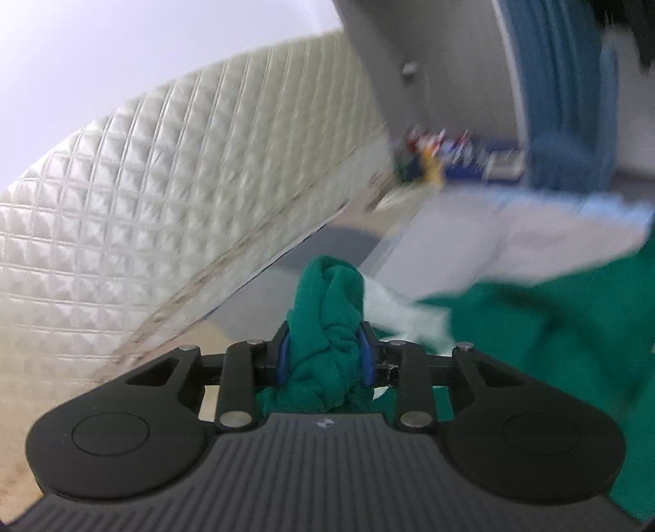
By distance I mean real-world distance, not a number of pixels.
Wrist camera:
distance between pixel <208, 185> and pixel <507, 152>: 111.8 centimetres
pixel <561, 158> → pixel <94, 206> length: 174.1 centimetres
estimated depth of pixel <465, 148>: 112.1 centimetres
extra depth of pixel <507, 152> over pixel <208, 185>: 48.2 centimetres
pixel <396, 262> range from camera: 51.7 centimetres
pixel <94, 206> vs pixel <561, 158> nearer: Pixel <94, 206>
